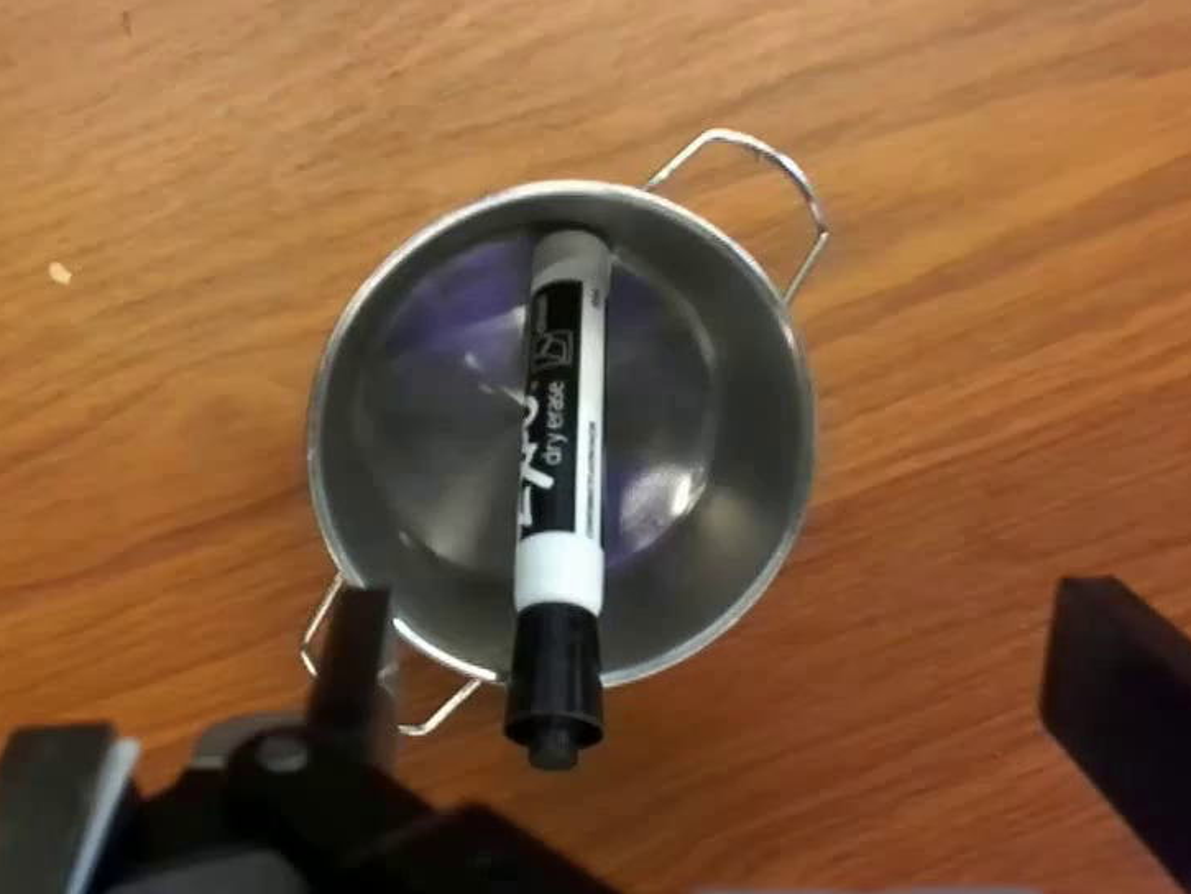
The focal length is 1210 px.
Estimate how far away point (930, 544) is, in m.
0.303
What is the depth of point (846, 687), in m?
0.307
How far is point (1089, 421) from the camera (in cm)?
30.0
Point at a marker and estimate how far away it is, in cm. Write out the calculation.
Pixel: (557, 694)
Edges: (519, 499), (601, 501)
Apparent span = sqrt((601 - 519)^2 + (501 - 499)^2) = 82 px
Real span ≈ 1.7 cm
Depth = focal length * real span / apparent span = 1210 * 1.7 / 82 = 25.1 cm
